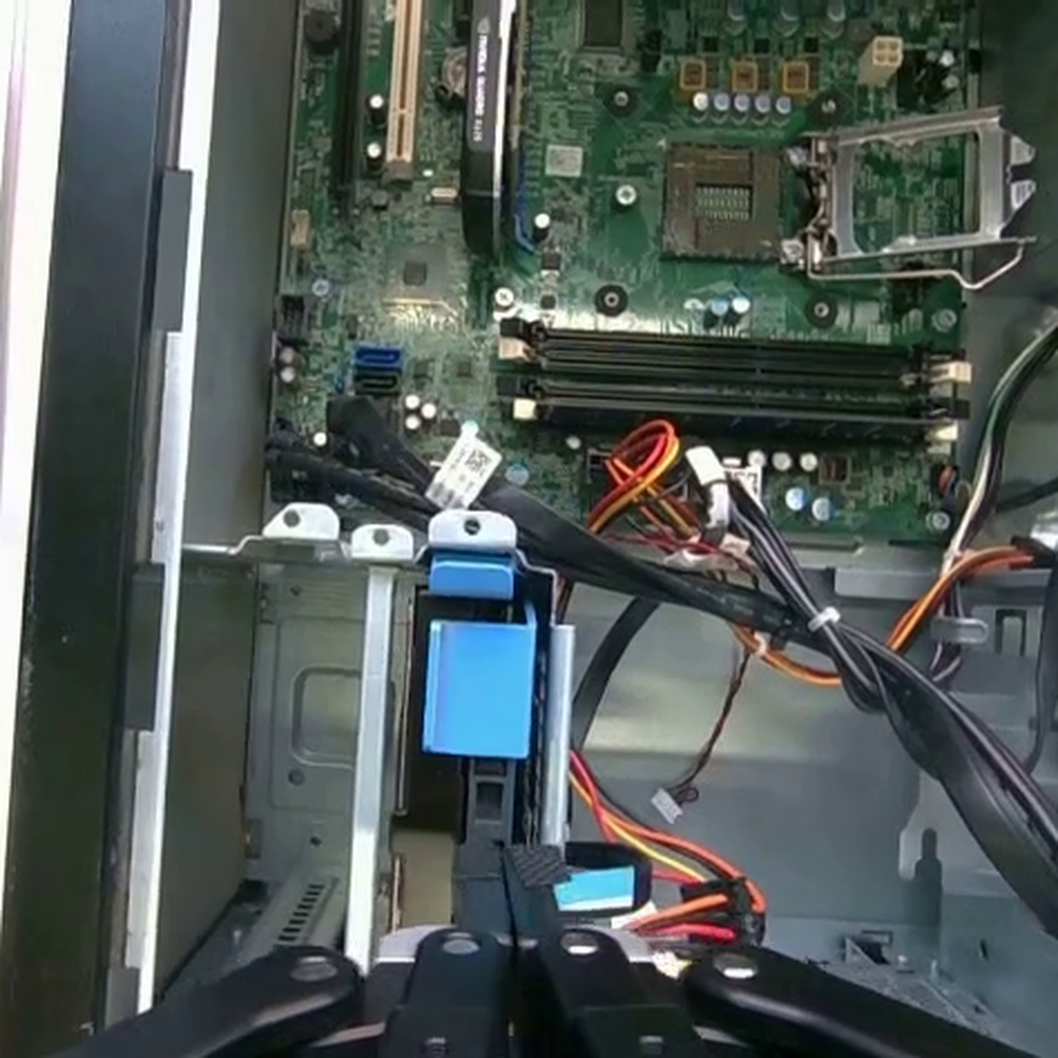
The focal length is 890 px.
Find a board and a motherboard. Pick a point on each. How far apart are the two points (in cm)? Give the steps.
Board: pixel (385, 273), depth ≈ 32.1 cm
Motherboard: pixel (556, 199), depth ≈ 32.1 cm
Offset in the image plane ≈ 6.8 cm
Depth offset = 32.1 − 32.1 = 0.0 cm
Distance = √(offset in the image plane² + depth offset²) = √(6.8² + 0.0²) = 6.8 cm
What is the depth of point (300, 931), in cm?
26.5
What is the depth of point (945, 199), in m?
0.314
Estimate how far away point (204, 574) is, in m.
0.262
